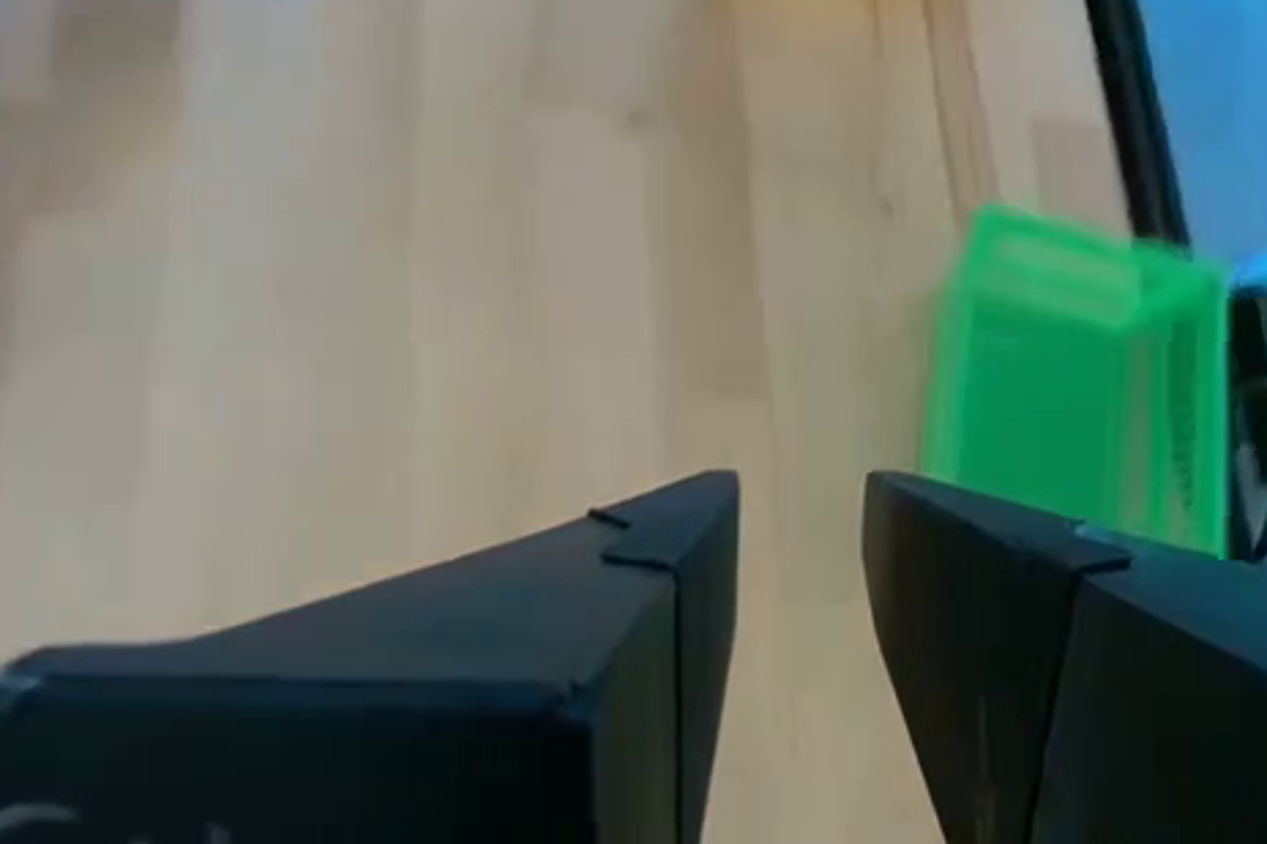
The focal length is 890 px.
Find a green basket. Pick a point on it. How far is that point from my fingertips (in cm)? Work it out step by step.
Where the fingertips would meet: pixel (805, 512), depth ≈ 11.0 cm
Green basket: pixel (1077, 397), depth ≈ 42.7 cm
Forward = object depth − fingertip depth = 42.7 − 11.0 = 31.7 cm
Right of the fingertips ≈ 16.1 cm
Down from the fingertips ≈ 0.0 cm
Distance = √(forward² + right² + down²) = √(31.7² + 16.1² + 0.0²) = 35.6 cm
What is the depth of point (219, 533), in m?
0.322
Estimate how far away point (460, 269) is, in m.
0.370
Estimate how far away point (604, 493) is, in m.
0.361
